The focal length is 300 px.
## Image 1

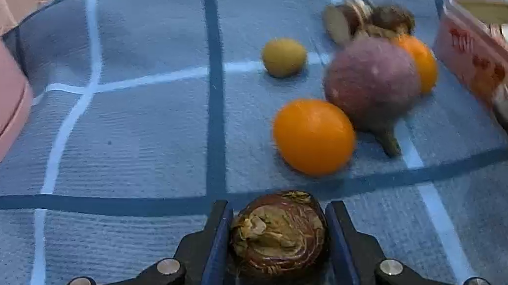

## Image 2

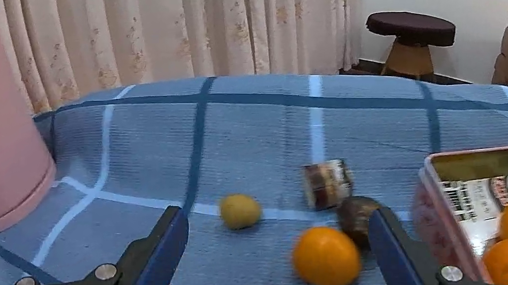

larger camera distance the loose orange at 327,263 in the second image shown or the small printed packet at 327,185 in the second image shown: the small printed packet
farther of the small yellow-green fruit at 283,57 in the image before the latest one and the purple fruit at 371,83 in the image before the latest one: the small yellow-green fruit
